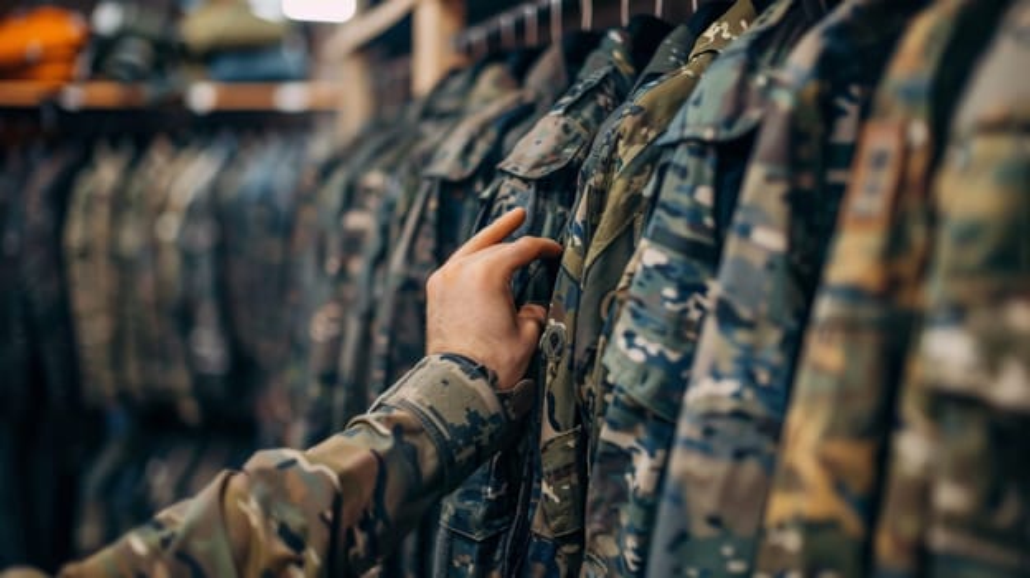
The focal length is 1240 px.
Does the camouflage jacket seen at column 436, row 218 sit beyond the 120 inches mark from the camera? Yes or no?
No.
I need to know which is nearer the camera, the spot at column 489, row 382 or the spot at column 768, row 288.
The spot at column 768, row 288.
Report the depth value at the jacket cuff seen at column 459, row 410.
42.4 inches.
